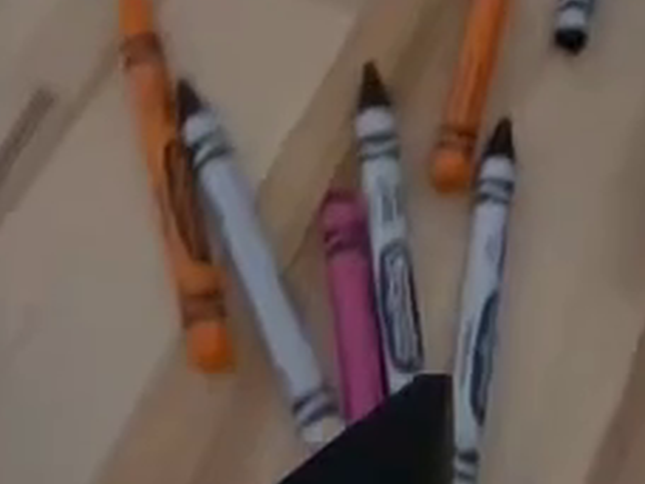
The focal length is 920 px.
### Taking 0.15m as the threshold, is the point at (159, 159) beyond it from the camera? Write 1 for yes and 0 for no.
1

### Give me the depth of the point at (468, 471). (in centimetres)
About 18.8cm.

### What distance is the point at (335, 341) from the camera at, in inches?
Roughly 7.9in from the viewpoint.

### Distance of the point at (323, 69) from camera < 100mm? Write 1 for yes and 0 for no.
0

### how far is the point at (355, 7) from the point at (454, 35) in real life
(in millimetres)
Somewhere around 25mm.

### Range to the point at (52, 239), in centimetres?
I'd say 21.1cm.

